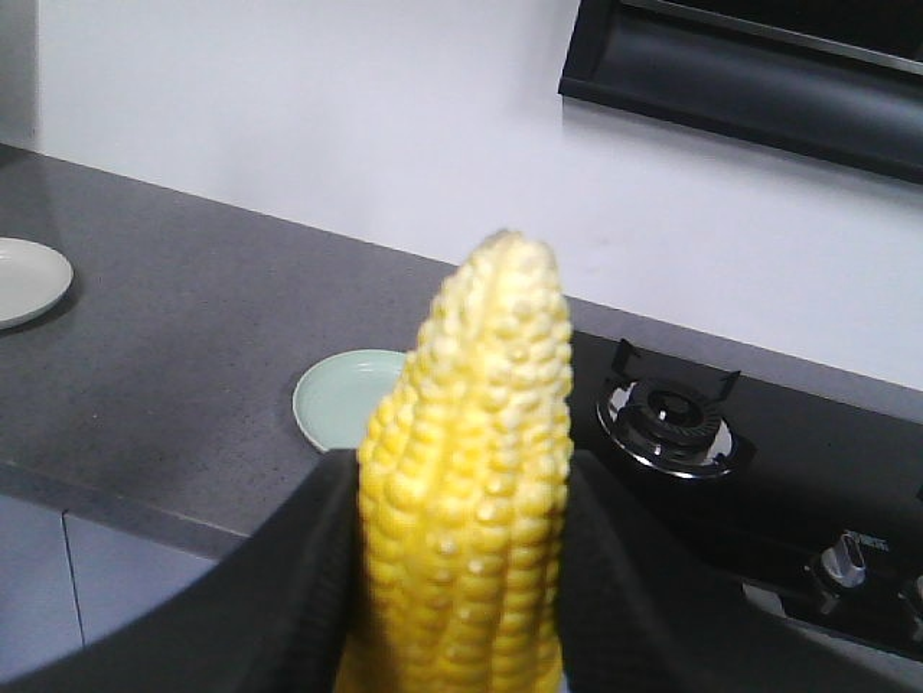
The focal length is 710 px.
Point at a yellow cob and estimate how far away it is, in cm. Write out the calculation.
Location: (466, 448)
Edges: (359, 459), (567, 469)
Apparent size = √((567 − 359)² + (469 − 459)²) = 208 px
True size ≈ 3.3 cm
Distance = focal length × true size / apparent size = 710 × 3.3 / 208 = 11.3 cm
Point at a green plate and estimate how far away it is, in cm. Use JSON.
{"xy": [343, 386], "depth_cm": 82.2}
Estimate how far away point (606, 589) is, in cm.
8.7
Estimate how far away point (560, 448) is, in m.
0.112
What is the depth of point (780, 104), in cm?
88.6
